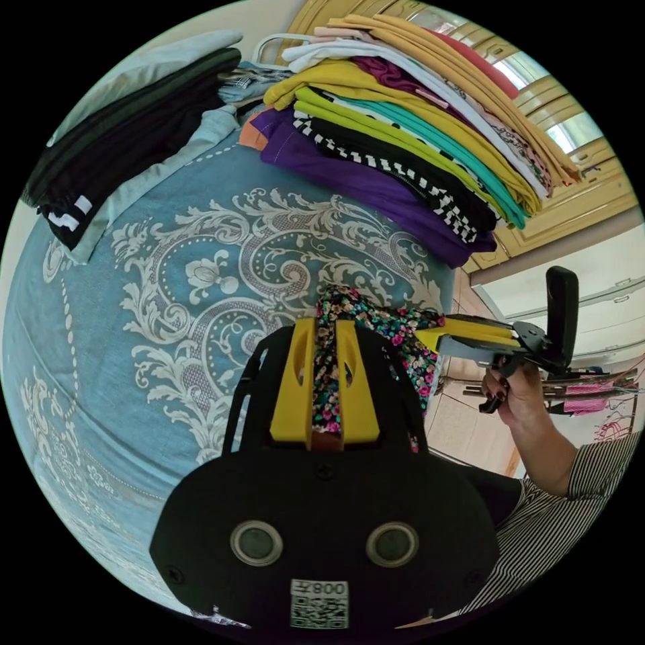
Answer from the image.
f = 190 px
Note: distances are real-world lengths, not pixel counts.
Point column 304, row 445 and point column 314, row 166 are 36 cm apart.
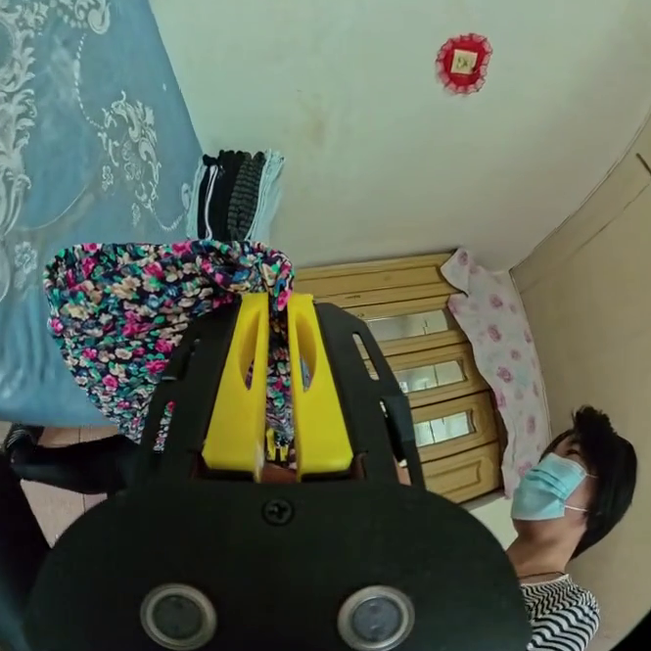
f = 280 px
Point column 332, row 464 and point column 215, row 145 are 156 cm apart.
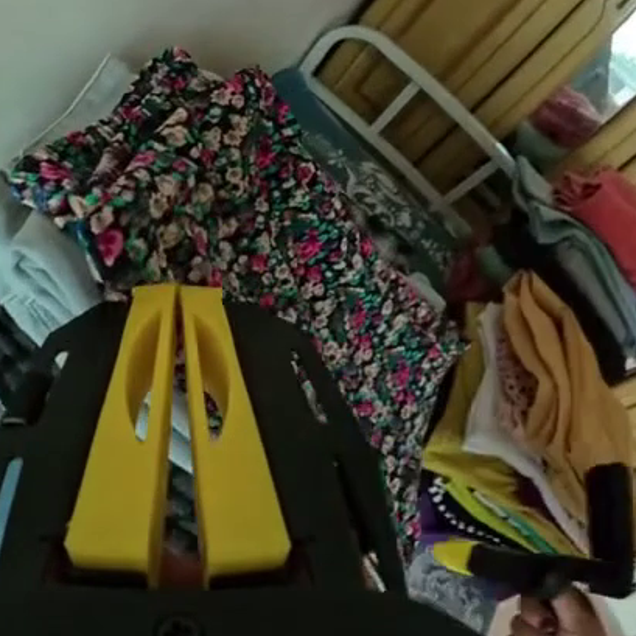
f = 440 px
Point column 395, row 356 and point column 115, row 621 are 84 cm apart.
